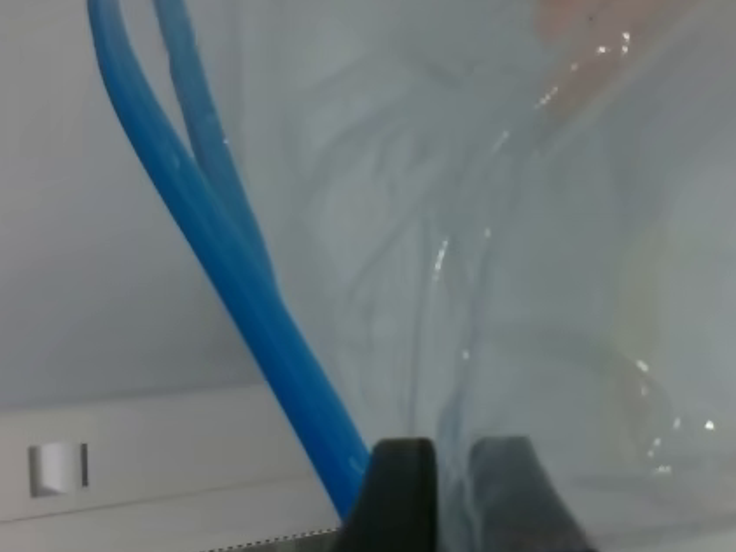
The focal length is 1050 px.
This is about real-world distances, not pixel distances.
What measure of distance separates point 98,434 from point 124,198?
334 millimetres

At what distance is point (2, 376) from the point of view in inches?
37.46

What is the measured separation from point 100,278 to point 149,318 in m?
0.070

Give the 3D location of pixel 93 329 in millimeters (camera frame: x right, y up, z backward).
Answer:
(-238, -46, -933)

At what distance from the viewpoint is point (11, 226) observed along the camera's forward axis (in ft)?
2.705

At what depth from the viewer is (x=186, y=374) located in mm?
1015

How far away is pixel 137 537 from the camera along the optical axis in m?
1.219

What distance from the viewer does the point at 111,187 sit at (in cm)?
81.9

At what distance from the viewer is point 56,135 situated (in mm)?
771

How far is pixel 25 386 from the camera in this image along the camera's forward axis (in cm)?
97.0

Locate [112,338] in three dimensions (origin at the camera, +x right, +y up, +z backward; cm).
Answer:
(-22.5, -5.5, -94.8)

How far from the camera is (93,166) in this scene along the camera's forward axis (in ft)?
2.626

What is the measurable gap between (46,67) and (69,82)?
0.020 m

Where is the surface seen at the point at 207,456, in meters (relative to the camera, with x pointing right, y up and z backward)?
(-0.172, -0.194, -1.146)

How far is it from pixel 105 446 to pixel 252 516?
0.238 metres

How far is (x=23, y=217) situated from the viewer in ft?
2.691
